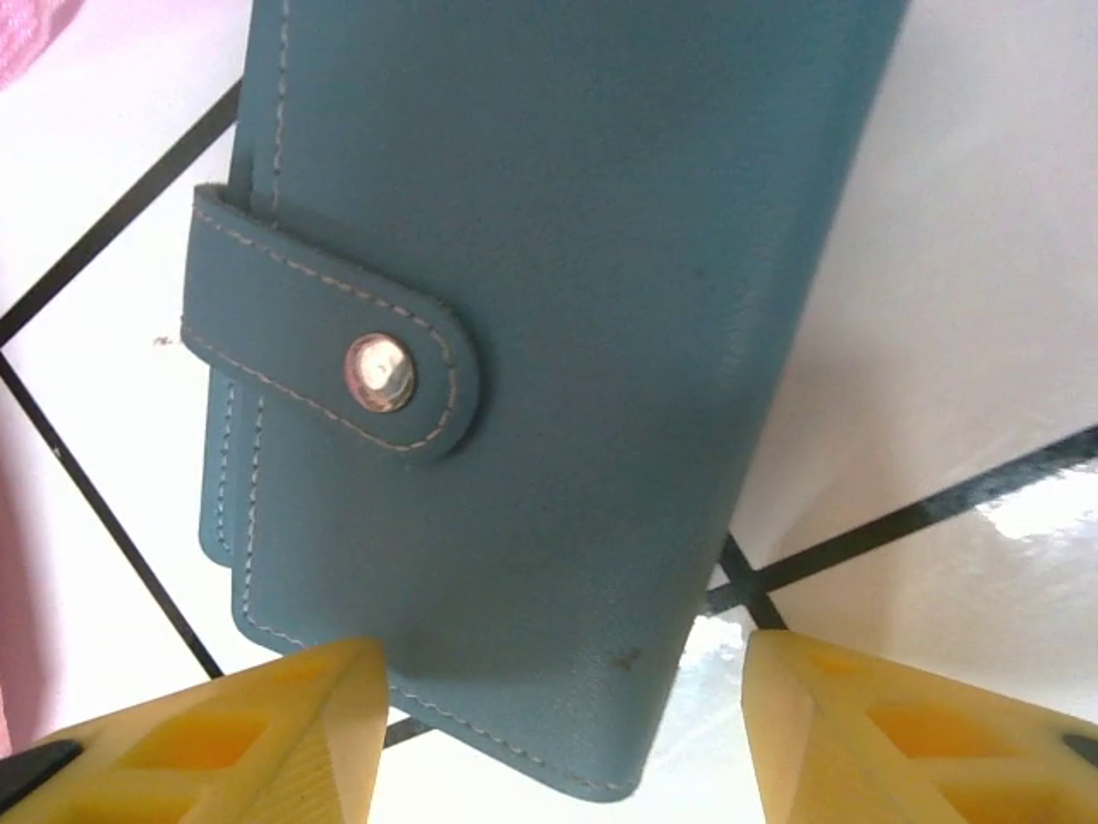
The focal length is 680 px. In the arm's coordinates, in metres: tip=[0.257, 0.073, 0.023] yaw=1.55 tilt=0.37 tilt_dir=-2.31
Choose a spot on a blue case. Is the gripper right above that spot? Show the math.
Blue case: pixel (567, 258)
Where the gripper would land: (563, 669)
Offset right in the image ≈ 0.003 m
Offset up in the image ≈ 0.054 m
Image right, in the arm's axes = (cos(yaw), sin(yaw)) = (cos(1.55), sin(1.55)) = (0.021, 1.000)
Image up, in the arm's axes = (-sin(yaw), cos(yaw)) = (-1.000, 0.021)
Move = offset right × image right + offset up × image up = 0.003 × (0.021, 1.000) + 0.054 × (-1.000, 0.021) = (-0.054, 0.004) m
New position = tip + move = (0.257, 0.073) + (-0.054, 0.004) = (0.203, 0.077) m
Length of the move = √((-0.054)² + 0.004²) = 0.054 m
Lined up (within 0.02 m)? 0.054 ≥ 0.02, so no
